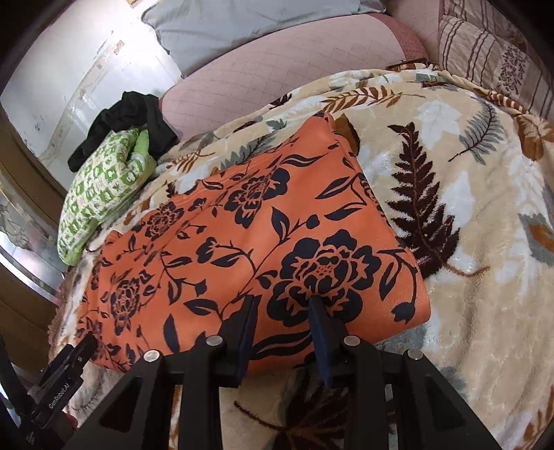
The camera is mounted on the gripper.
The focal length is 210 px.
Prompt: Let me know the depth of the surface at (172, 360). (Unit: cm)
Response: It's about 6.4 centimetres away.

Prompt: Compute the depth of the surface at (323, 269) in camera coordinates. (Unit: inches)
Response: The depth is 5.2 inches.

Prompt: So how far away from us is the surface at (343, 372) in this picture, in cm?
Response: Approximately 6.1 centimetres.

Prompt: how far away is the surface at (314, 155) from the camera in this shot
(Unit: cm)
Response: Close to 19.3 centimetres.

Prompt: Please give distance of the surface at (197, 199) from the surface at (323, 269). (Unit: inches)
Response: Estimated: 8.6 inches.

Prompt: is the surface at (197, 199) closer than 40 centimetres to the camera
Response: yep

